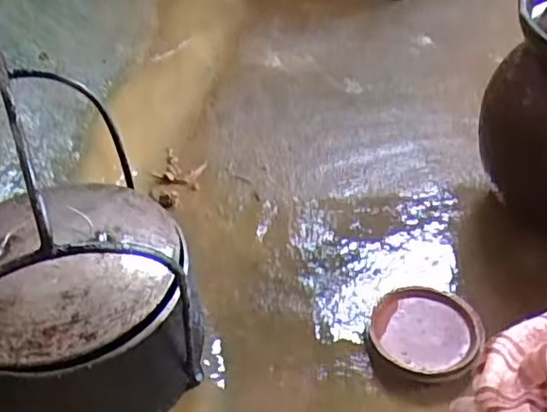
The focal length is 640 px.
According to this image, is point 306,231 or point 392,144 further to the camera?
point 392,144

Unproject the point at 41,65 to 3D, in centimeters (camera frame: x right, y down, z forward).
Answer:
(-40.4, -24.4, 111.2)

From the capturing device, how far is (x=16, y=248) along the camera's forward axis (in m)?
0.59

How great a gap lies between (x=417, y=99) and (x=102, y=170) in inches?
20.83

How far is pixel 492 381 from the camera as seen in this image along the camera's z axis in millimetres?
286

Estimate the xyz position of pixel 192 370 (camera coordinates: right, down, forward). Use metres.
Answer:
(-0.079, 0.161, 0.620)

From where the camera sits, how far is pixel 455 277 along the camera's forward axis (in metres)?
0.77

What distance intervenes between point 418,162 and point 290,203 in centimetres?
19.9

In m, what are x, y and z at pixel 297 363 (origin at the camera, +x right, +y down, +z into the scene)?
(0.027, 0.174, 0.704)

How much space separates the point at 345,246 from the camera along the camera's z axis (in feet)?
2.75

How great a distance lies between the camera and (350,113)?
104.6cm

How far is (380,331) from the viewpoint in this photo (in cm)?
73.2

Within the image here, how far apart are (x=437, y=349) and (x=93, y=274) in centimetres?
37.1

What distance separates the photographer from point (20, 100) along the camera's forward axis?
1031 millimetres

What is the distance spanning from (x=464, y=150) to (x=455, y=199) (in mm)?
112

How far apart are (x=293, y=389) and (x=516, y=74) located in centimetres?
43.3

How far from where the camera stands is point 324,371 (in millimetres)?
687

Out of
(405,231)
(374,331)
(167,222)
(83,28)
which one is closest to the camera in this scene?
(167,222)

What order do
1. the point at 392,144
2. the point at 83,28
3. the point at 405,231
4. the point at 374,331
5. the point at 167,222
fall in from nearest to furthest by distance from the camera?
the point at 167,222
the point at 374,331
the point at 405,231
the point at 392,144
the point at 83,28

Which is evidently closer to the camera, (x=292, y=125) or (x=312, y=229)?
(x=312, y=229)

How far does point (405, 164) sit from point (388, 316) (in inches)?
11.17

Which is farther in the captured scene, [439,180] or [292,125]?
[292,125]

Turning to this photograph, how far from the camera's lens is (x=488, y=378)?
0.947 ft
